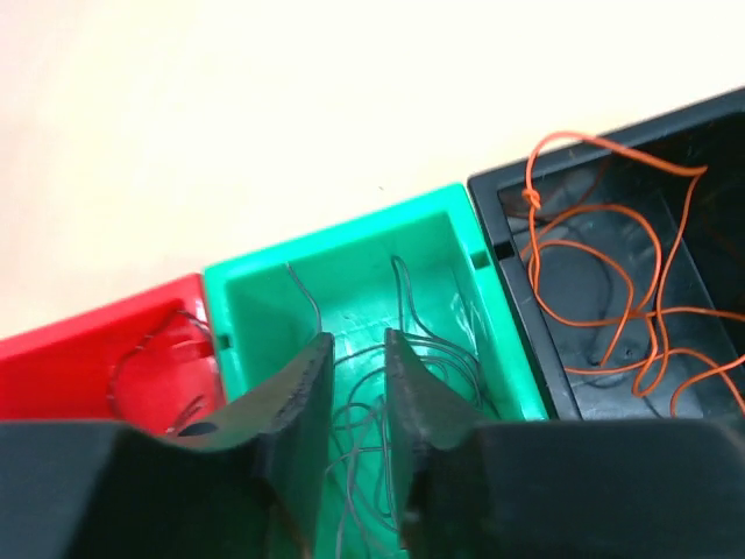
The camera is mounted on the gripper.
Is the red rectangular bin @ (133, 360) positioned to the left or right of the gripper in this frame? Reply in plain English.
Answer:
Left, judging by the image.
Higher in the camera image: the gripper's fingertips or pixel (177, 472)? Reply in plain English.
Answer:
In the camera image, the gripper's fingertips appear higher than pixel (177, 472).
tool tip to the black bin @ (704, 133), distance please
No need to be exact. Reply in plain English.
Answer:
Approximately 16 cm.
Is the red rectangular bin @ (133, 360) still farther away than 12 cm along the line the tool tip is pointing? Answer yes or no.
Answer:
no
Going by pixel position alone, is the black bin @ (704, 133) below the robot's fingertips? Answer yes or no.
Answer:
No.
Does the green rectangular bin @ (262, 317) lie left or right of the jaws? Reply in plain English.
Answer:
Should be left.
